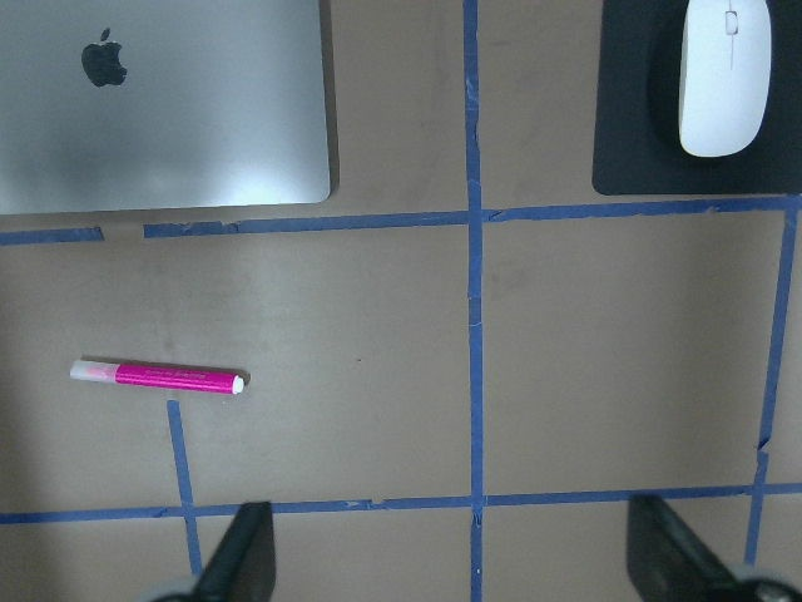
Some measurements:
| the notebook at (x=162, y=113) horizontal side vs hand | Left. |
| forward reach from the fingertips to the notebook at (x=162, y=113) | 267 mm. |
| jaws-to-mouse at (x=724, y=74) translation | Right by 203 mm, then up by 189 mm, then forward by 246 mm. |
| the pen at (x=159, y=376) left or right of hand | Left. |
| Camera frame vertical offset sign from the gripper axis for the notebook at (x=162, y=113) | Up. |
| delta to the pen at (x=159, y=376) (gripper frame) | Left by 204 mm, then down by 28 mm, then forward by 292 mm. |
